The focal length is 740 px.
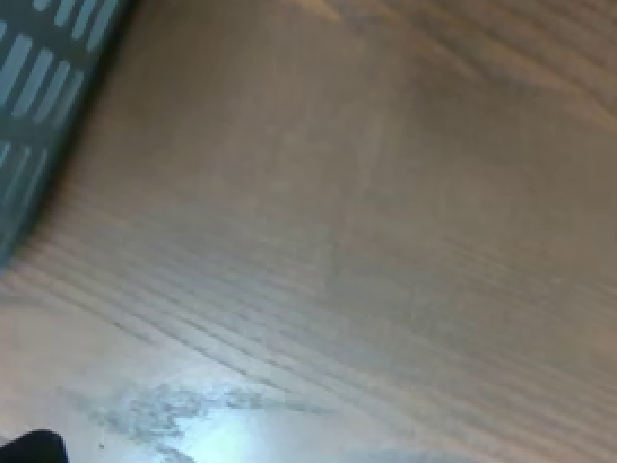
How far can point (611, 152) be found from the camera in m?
0.358

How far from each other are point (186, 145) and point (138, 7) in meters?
0.071

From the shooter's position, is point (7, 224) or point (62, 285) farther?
point (62, 285)

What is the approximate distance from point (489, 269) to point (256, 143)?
0.432 feet

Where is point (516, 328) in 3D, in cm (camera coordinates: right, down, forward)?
(10.5, 4.9, 36.2)

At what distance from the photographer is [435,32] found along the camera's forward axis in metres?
0.363

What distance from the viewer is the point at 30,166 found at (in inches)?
13.20

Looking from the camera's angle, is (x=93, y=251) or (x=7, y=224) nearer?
(x=7, y=224)

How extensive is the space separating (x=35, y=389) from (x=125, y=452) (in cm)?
5.3

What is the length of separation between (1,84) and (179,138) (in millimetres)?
110

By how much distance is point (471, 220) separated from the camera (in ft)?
1.189

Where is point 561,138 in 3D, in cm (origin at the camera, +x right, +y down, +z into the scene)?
(12.9, -4.7, 36.0)

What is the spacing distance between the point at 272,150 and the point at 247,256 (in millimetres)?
54

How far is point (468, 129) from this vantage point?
0.362m

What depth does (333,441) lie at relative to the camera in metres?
0.367

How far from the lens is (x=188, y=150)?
1.212ft

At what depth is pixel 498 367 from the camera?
36.2 cm

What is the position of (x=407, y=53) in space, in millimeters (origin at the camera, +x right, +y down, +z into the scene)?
(50, -90, 363)

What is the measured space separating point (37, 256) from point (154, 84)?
100 mm

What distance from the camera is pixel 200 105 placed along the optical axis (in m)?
0.369
